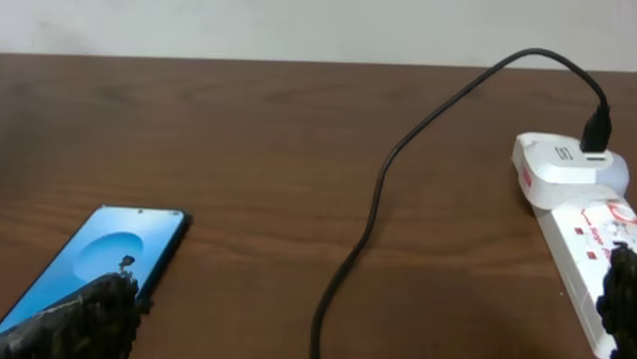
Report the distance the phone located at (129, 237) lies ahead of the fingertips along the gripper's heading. Roughly 19.6 cm ahead of the tips.
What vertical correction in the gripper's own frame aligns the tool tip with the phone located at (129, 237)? Shift 12.9 cm down.
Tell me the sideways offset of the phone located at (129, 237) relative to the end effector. Estimate: 15.7 cm left.
